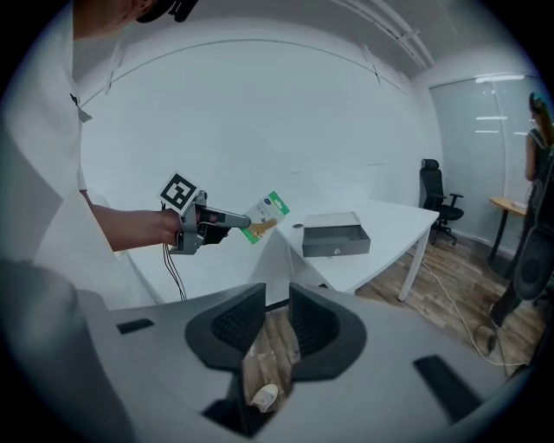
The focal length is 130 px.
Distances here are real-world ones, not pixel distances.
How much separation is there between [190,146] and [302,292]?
79.8cm

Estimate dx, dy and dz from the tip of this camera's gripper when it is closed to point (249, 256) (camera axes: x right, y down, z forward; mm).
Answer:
(-168, 176, 679)

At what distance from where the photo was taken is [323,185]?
32.19 inches

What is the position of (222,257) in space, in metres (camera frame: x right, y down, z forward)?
(-0.337, 0.227, 0.736)

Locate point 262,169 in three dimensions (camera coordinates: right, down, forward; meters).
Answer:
(-0.084, -0.280, 0.693)

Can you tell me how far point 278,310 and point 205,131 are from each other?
1314mm

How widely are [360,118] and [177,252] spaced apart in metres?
1.344

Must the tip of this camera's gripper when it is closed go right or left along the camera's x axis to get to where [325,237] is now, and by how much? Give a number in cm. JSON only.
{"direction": "right", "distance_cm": 19.7}

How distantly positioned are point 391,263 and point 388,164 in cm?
114.5

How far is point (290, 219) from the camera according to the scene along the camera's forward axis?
0.807 metres

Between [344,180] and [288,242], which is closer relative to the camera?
[288,242]

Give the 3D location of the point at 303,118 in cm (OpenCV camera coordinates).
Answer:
(15.6, -62.7, 68.0)

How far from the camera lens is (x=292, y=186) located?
0.761 metres

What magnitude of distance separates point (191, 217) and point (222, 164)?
0.528 meters

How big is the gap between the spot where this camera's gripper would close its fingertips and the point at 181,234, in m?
0.206

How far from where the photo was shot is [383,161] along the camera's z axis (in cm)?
92.8

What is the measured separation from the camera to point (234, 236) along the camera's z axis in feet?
2.394

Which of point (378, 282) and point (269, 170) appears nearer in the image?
point (269, 170)

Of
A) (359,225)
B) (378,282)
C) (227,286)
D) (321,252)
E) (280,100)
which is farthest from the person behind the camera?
(378,282)

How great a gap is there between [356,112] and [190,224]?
4.163ft

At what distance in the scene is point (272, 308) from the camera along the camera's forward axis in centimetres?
93.6

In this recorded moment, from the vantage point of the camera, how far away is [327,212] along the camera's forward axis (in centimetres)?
83.0

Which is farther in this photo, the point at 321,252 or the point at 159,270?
the point at 159,270

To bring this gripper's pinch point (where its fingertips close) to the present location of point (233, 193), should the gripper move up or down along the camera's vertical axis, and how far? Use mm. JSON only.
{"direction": "up", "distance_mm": 195}

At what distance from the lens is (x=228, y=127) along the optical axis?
58.9 cm

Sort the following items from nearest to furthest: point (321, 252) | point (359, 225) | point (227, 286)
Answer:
1. point (321, 252)
2. point (359, 225)
3. point (227, 286)

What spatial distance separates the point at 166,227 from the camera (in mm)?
200
